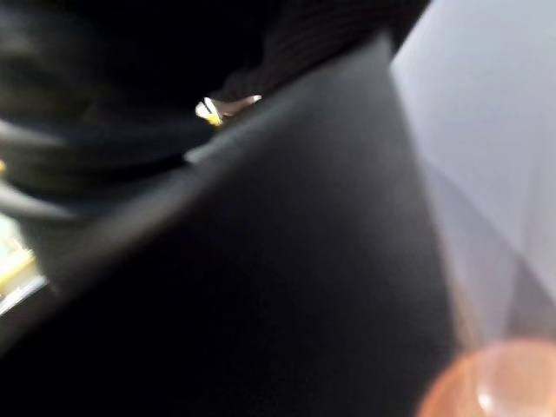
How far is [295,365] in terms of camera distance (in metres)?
0.083

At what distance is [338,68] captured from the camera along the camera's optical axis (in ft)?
0.251

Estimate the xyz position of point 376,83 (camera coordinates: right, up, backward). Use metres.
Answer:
(0.043, 0.053, -0.105)

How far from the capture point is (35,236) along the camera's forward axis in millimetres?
61

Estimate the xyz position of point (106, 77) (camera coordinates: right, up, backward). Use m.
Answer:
(-0.030, 0.027, -0.052)

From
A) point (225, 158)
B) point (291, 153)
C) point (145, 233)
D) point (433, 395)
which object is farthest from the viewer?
point (433, 395)

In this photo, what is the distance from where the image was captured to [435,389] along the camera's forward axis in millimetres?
137

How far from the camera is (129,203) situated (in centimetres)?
6.1

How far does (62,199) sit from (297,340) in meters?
0.072

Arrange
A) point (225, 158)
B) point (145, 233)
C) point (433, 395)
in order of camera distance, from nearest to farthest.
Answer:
point (145, 233)
point (225, 158)
point (433, 395)

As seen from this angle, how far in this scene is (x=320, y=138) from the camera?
0.105 meters

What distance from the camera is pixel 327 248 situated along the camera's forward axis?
0.102m

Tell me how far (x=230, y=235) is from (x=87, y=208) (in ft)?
0.116

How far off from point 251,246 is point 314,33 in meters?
0.056

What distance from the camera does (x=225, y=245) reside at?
0.256 ft

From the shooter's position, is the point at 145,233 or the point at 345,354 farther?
the point at 345,354

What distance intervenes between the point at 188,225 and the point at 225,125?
3.0 cm

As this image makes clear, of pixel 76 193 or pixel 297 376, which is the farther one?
pixel 297 376

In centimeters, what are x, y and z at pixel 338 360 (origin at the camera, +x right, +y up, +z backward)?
(2.6, -4.9, -9.6)

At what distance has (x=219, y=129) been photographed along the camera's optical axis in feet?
0.242

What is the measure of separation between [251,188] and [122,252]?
43 millimetres

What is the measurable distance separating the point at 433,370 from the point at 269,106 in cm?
14.1

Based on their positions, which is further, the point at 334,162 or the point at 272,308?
the point at 334,162
